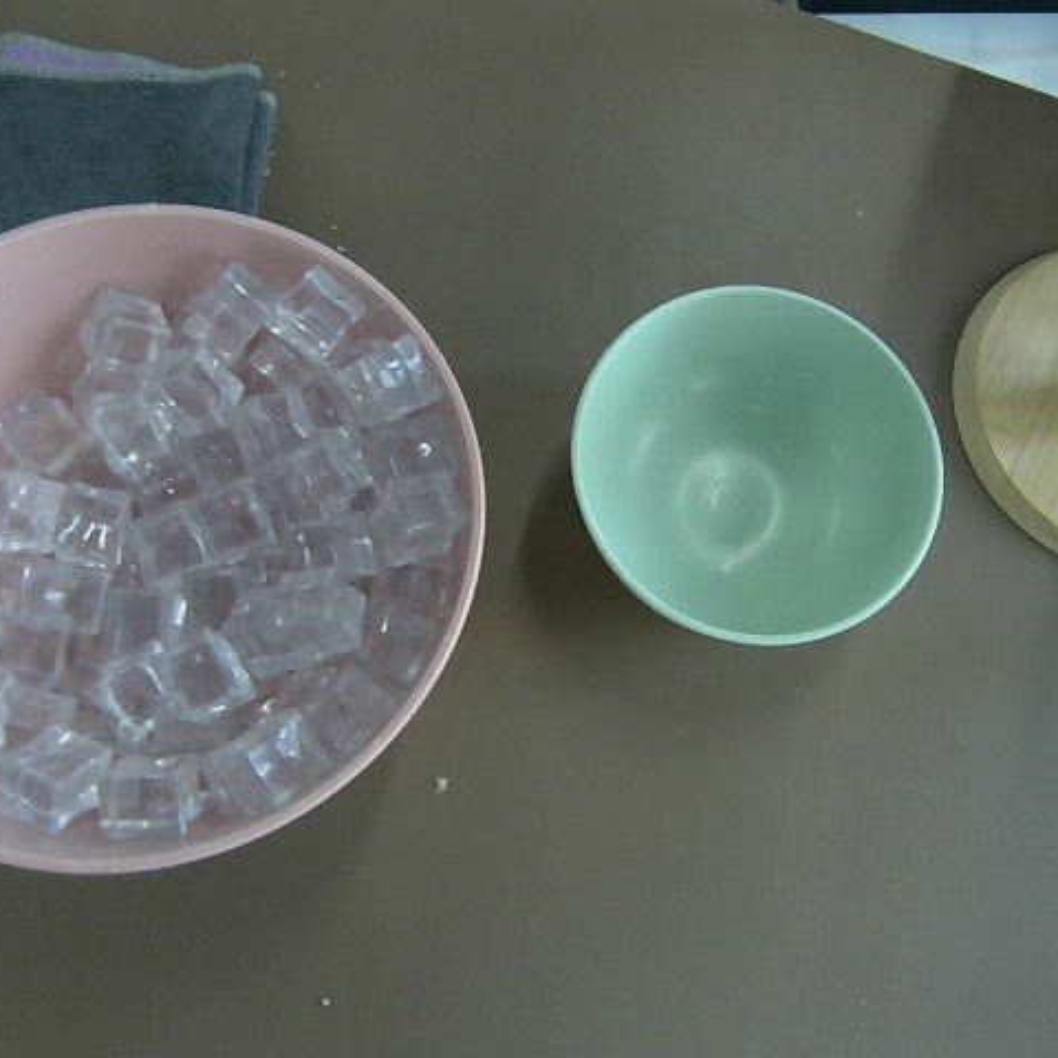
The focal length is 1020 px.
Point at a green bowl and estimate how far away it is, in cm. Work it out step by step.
Pixel: (761, 472)
Edges: (574, 466), (942, 466)
Span in pixels = 942 − 574 = 368 px
Physical span ≈ 13.3 cm
Distance from the camera = focal length × physical span / span in pixels = 1020 × 13.3 / 368 = 36.9 cm
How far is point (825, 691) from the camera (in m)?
0.401
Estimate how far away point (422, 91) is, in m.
0.447
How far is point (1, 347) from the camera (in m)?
0.334
